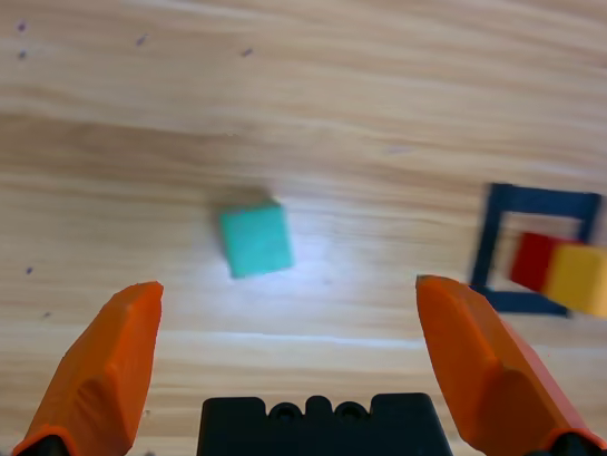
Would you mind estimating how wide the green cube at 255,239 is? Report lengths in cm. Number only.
4.2
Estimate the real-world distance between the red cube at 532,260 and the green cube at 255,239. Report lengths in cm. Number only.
21.3
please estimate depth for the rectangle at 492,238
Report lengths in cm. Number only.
33.7
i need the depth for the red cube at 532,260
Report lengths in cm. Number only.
32.4
